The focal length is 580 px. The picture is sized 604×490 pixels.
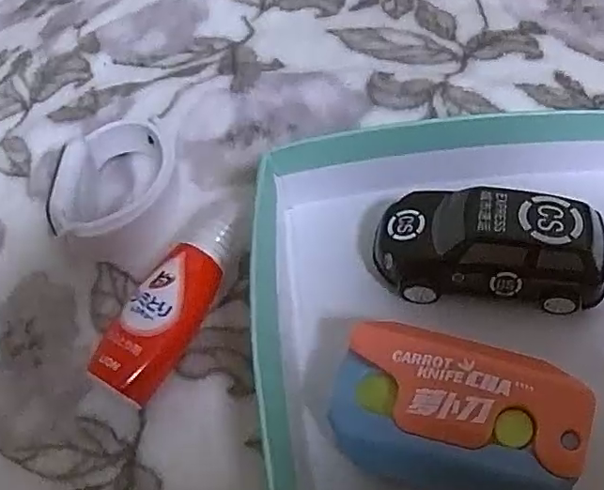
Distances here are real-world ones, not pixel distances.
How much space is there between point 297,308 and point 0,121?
214 millimetres

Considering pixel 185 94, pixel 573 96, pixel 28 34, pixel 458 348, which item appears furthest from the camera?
pixel 28 34

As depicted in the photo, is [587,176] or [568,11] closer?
[587,176]

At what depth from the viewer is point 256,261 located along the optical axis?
6.55 inches

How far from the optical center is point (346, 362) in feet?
0.50

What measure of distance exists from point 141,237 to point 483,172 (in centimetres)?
12.7

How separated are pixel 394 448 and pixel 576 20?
23.1cm

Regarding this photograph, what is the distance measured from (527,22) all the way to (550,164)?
0.329 feet

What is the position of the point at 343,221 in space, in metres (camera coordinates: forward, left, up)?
(0.201, -0.014, 0.008)

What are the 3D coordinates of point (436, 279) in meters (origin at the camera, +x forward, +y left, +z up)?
(0.170, -0.040, -0.010)

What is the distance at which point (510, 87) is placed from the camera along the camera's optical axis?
22.7 cm

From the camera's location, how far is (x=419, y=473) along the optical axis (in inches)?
5.39

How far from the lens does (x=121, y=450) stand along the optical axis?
0.575 feet

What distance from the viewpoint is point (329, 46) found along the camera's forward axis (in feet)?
0.85

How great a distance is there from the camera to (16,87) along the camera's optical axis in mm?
280

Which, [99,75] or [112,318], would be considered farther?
[99,75]

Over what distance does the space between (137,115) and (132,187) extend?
40mm

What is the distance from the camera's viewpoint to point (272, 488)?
0.437ft

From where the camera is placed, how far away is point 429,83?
0.23m

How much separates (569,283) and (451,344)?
42 mm

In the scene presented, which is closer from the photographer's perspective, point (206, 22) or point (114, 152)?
point (114, 152)

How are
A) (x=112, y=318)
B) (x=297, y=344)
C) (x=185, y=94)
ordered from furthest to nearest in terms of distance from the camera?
(x=185, y=94) → (x=112, y=318) → (x=297, y=344)

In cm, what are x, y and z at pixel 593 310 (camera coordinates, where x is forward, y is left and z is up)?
(16.8, -9.2, -1.8)
